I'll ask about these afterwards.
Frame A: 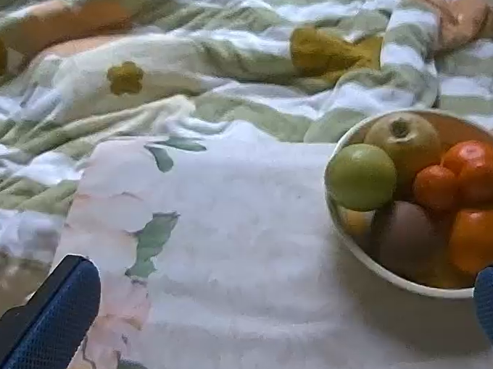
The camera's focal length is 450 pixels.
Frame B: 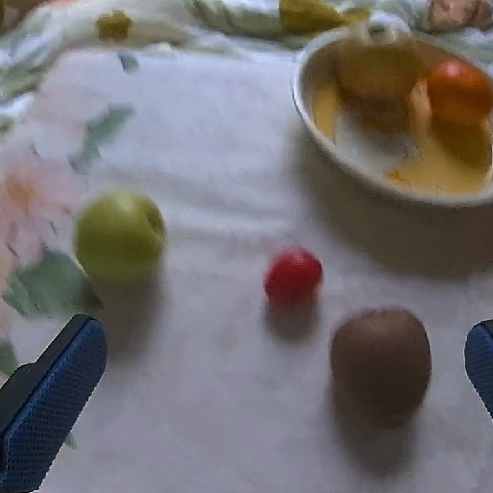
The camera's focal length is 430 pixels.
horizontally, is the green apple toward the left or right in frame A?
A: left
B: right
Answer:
B
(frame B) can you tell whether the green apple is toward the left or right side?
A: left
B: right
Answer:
A
